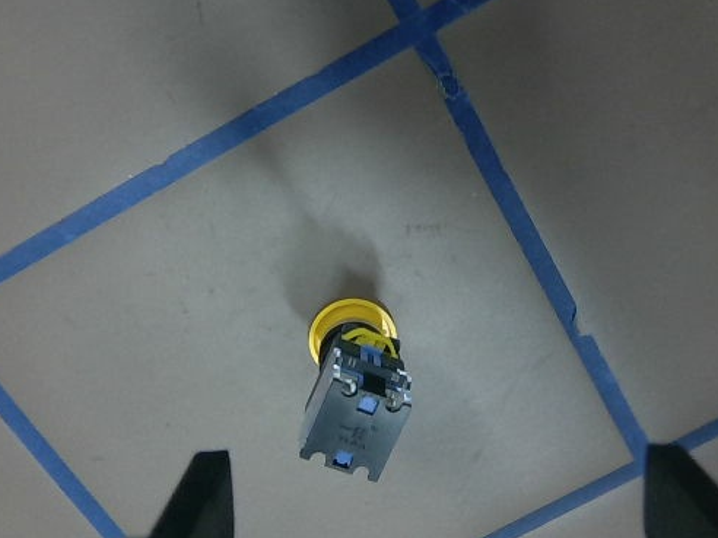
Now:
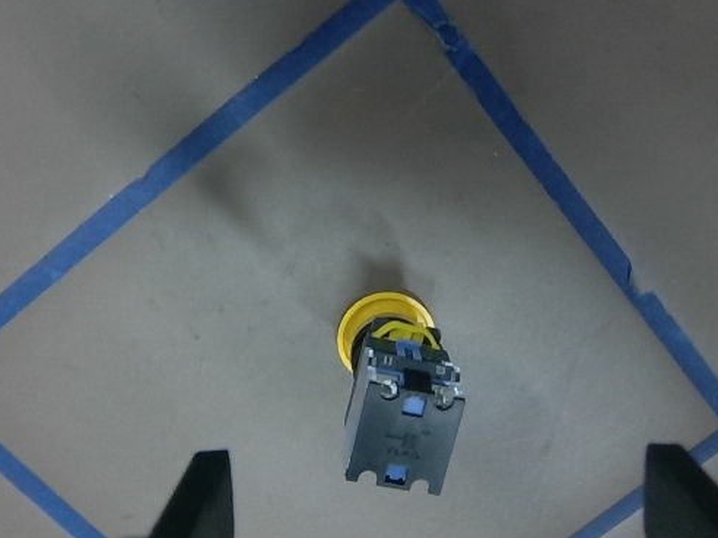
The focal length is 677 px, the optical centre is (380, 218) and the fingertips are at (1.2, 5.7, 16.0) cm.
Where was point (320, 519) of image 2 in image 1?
[268, 487]
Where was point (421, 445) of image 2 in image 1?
[368, 438]
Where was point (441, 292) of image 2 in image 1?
[407, 306]
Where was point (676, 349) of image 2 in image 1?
[604, 388]
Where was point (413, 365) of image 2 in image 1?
[373, 369]
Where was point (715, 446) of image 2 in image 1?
[624, 478]
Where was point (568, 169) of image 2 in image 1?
[535, 218]
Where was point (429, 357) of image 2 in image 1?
[387, 364]
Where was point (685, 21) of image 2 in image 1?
[656, 105]
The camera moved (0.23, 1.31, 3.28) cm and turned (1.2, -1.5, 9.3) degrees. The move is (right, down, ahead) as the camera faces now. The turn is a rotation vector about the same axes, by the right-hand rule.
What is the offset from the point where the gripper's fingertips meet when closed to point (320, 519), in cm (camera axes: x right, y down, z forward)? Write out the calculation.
Match in image 1: (268, 487)
Lens distortion: small
Corrected for the turn = (268, 487) rotated by (-1.2, 1.5, -9.3) degrees = (331, 516)
Shift in x = 331 - 320 = 11 px
Pixels from centre = 331 - 380 = -49 px
Depth = (focal length * move right - pixels from centre * move ahead) / shift = (677 * 0.23 - (-49) * 3.28) / 11 = (155.71 - (-160.72)) / 11 = 316.43 / 11 = 28.8 cm
Right of the camera = (x - centre x) * depth / focal length = (320 - 380) * 28.8 / 677 = -2.6 cm
Down from the camera = (y - centre y) * depth / focal length = (519 - 218) * 28.8 / 677 = 12.8 cm
Offset = (right, down, depth) - fingertips = (-2.6, 12.8, 28.8) - (1.2, 5.7, 16.0) = (-3.8, 7.1, 12.8) cm
Between the fingers? no
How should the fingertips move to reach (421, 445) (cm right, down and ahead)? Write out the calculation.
Match in image 1: (368, 438)
Lens distortion: small
Corrected for the turn = (368, 438) rotated by (-1.2, 1.5, -9.3) degrees = (423, 451)
Shift in y = 451 - 445 = 6 px, too small to triangulate
Depth: about 19.9 cm
Right of the camera = (x - centre x) * depth / focal length = (421 - 380) * 19.9 / 677 = 1.2 cm
Down from the camera = (y - centre y) * depth / focal length = (445 - 218) * 19.9 / 677 = 6.7 cm
Offset = (right, down, depth) - fingertips = (1.2, 6.7, 19.9) - (1.2, 5.7, 16.0) = (0.0, 1.0, 3.9) cm
Between the fingers? no
